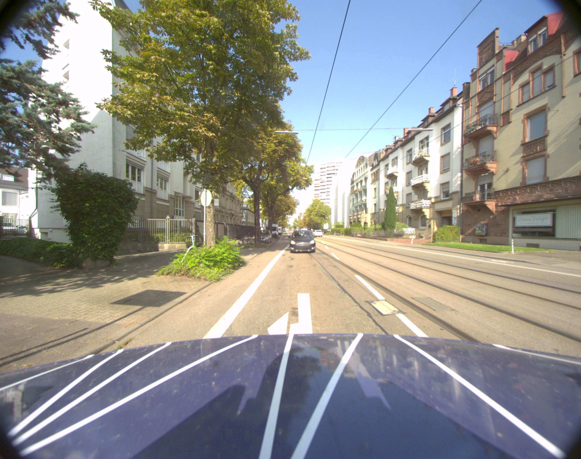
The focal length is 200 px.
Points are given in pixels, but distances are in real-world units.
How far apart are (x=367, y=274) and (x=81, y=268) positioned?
9511 mm

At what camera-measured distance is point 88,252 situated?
6.53 meters

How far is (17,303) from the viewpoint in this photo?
4.29 m

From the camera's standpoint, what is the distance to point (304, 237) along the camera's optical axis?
16063mm

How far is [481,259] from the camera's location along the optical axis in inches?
486

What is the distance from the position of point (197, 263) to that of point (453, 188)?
2858 cm

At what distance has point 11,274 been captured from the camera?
6.62 meters

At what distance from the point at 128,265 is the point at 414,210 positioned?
106 feet

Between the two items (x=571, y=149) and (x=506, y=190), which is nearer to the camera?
(x=571, y=149)

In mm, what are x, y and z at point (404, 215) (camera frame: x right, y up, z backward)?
(18759, 2647, -33933)

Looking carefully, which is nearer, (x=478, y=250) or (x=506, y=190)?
(x=478, y=250)

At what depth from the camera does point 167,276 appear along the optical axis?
6.40 metres

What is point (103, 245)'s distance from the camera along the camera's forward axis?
6.80 metres

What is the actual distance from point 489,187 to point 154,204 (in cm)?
3491

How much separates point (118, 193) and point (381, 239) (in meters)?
28.8

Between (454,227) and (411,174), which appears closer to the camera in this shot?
(454,227)

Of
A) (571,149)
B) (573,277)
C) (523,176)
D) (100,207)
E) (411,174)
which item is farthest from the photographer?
(411,174)

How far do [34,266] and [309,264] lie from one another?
35.8ft

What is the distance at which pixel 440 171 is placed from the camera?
85.2ft

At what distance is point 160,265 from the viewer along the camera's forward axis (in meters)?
8.79

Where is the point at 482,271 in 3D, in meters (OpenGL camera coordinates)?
(7.81, -1.60, -8.33)

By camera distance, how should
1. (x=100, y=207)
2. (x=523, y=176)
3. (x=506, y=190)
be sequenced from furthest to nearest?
(x=506, y=190), (x=523, y=176), (x=100, y=207)

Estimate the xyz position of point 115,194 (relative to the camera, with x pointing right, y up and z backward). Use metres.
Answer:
(-6.07, 1.28, -7.03)
